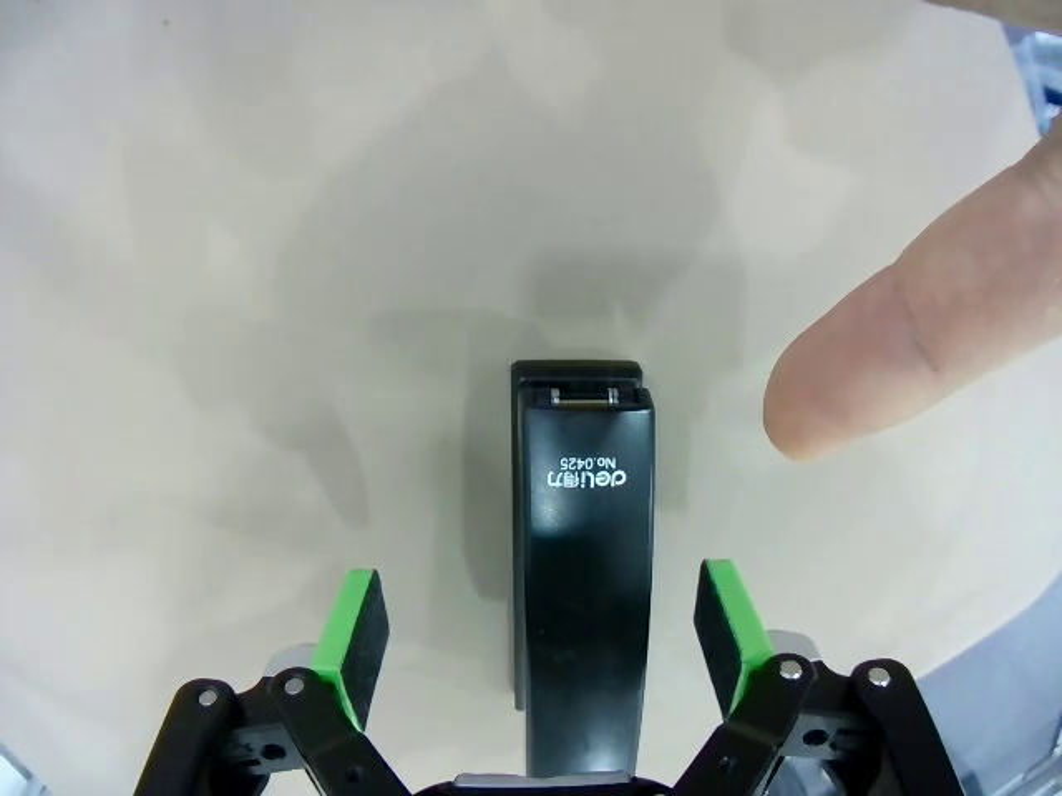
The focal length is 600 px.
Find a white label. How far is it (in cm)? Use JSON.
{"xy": [576, 471], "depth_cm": 12.1}
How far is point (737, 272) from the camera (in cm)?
14.4
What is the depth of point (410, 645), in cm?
18.4
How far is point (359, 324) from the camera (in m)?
0.15
